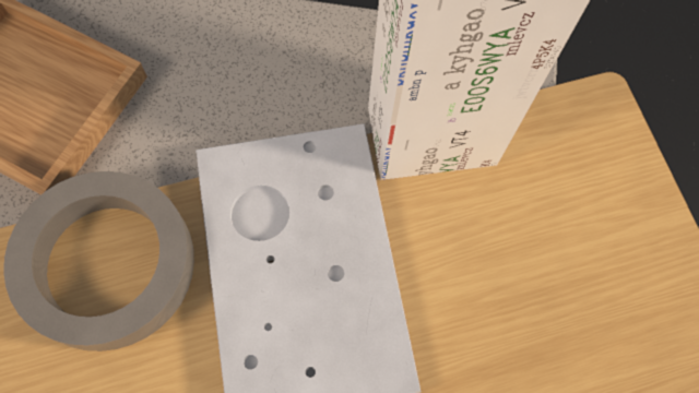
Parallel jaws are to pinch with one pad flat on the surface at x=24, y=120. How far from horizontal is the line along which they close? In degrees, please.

90

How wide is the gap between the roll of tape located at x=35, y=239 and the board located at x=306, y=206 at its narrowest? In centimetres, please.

1

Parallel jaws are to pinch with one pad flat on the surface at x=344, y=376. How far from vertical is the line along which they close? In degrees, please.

0

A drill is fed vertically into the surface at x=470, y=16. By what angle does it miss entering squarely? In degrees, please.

90

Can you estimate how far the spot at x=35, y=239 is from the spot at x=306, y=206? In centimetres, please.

17

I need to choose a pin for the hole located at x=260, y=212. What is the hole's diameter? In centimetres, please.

4

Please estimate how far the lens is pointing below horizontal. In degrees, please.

69

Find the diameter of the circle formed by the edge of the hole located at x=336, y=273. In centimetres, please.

1

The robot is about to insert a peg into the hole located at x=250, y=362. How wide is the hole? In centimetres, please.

1

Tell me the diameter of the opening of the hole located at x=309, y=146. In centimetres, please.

1

